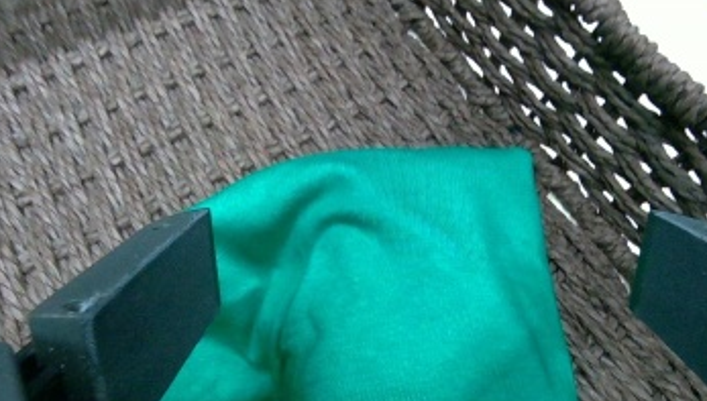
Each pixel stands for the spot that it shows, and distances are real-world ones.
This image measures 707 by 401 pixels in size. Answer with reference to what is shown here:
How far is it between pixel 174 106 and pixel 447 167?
123 mm

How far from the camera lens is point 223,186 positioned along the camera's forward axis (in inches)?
6.90

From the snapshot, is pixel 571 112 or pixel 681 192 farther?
pixel 571 112

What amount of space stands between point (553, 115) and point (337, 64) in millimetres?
94

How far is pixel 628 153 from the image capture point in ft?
0.458

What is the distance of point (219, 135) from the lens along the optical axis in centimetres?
18.4

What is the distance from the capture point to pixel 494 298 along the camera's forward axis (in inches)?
4.21

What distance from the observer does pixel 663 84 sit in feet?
0.381

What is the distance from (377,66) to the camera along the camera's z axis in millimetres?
197

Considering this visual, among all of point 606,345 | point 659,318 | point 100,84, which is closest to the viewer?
point 659,318

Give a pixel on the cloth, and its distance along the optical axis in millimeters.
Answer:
[412, 308], 106 millimeters

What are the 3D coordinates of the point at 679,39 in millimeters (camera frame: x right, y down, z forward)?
(162, -80, 206)

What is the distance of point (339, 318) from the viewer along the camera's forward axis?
107 millimetres

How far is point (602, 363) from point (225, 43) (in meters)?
0.199

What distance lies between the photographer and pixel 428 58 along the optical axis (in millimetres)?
197

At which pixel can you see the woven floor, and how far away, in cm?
(261, 74), 19.6 cm

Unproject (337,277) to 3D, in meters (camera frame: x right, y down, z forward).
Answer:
(-0.004, 0.020, 0.114)

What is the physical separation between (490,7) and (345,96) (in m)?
0.068

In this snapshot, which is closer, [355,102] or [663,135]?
[663,135]
